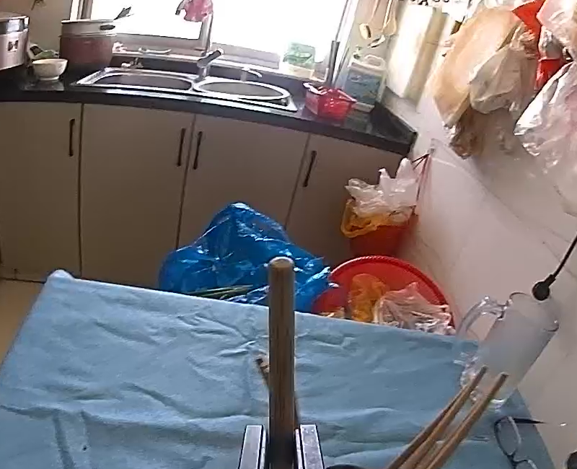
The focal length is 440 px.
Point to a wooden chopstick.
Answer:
(282, 363)

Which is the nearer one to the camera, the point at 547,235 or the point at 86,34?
the point at 547,235

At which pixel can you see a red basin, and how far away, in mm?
(384, 291), 1032 mm

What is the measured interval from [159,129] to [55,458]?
3.821ft

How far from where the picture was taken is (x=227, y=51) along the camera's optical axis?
1803 millimetres

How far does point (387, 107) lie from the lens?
1.697 meters

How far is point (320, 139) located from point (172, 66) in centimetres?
76.7

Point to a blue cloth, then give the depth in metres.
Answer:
(141,391), 0.428 metres

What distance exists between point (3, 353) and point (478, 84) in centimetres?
157.5

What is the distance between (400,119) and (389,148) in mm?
179

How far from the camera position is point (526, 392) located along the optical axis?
2.344ft

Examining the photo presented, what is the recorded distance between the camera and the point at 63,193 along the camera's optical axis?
140.0cm

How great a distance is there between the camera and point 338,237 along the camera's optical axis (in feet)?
5.236

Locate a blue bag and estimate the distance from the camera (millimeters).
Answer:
(241, 255), 936 millimeters

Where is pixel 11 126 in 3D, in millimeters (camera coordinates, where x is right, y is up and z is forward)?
(-911, 407, 1253)

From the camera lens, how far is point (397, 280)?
1037 mm

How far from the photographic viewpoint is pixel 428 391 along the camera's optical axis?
0.540 meters

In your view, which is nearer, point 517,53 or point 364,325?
point 364,325

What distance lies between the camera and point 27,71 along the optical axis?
53.30 inches

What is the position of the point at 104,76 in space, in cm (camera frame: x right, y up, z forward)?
(-65.6, 60.8, 146.4)

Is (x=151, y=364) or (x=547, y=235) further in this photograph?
(x=547, y=235)
